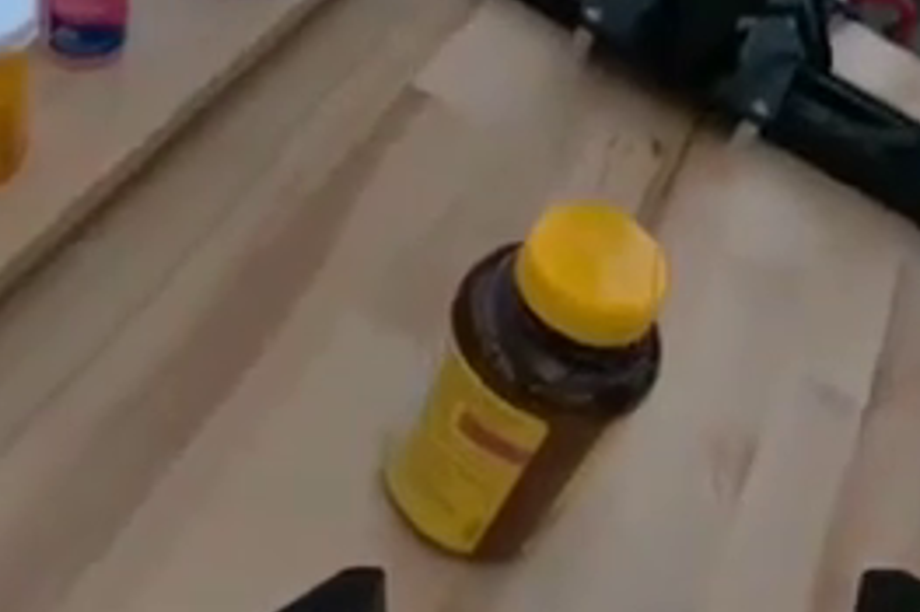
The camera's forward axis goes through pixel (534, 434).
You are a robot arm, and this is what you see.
What would the coordinates of the yellow-capped amber bottle be in the camera's reference frame (x right, y down, z forward), in cm? [0.4, -1.8, 34.7]
